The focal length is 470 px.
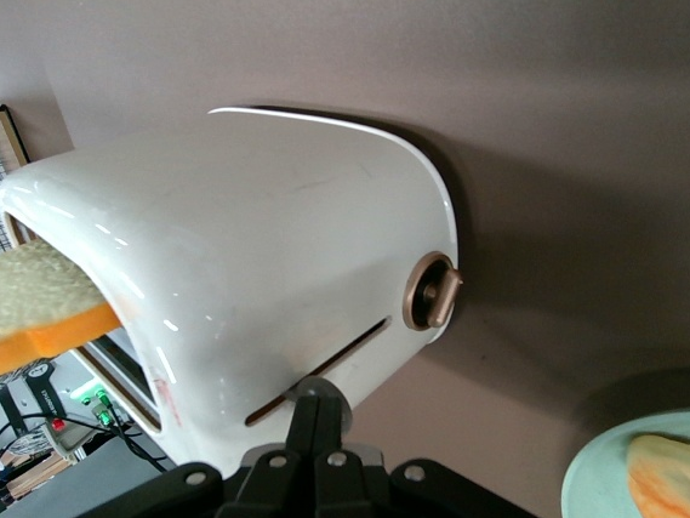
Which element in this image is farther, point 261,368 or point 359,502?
point 261,368

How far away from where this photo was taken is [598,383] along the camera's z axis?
230 mm

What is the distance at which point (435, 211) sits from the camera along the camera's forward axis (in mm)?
221

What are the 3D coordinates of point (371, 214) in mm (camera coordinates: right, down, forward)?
(11, -19, 197)

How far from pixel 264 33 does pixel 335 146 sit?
0.120 metres

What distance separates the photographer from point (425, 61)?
0.224m

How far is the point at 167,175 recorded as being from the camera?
0.200 m

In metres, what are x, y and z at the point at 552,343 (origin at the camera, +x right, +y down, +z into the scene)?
(0.107, 0.044, 0.240)

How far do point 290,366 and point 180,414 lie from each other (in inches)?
1.71

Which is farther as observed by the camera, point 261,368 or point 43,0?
point 43,0

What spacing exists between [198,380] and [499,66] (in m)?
0.176

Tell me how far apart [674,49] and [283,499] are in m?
0.186

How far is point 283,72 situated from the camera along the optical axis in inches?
11.58

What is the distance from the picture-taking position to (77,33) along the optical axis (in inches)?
18.91

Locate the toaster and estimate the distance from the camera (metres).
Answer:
(251, 263), 0.163 metres

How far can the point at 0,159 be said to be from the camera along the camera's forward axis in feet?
2.802

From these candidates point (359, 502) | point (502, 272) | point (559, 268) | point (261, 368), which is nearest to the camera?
point (359, 502)

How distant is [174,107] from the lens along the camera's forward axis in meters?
0.404
